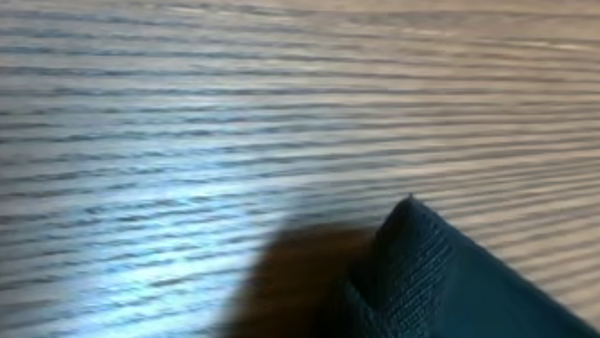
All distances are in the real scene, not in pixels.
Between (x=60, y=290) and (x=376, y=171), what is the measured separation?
2.59 inches

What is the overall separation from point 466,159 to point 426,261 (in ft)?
0.18

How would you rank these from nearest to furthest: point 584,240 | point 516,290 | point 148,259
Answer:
point 148,259
point 516,290
point 584,240

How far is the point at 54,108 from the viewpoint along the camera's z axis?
107mm

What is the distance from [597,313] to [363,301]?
9.6 cm

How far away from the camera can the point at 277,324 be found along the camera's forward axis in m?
0.12

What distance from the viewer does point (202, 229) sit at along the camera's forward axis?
11.3 centimetres

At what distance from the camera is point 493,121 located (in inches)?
5.81

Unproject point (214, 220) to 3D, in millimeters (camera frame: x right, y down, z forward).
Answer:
(-16, 10, 114)

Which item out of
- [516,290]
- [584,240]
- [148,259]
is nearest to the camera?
[148,259]

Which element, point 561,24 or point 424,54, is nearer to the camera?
point 424,54

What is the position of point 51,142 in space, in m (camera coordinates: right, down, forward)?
(-0.041, -0.004, 0.105)

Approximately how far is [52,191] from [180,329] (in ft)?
0.10

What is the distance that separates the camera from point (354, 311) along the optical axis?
9.1 cm

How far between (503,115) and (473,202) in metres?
0.03

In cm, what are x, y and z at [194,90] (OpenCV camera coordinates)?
(-2.0, -1.5, 11.7)

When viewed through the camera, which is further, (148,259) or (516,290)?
(516,290)

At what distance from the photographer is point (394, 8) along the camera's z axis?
5.52 inches

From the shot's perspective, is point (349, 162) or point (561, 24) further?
point (561, 24)

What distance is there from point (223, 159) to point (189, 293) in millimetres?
26

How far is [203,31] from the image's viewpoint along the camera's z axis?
0.392 feet

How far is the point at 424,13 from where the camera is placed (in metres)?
0.14

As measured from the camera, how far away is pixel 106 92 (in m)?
0.11
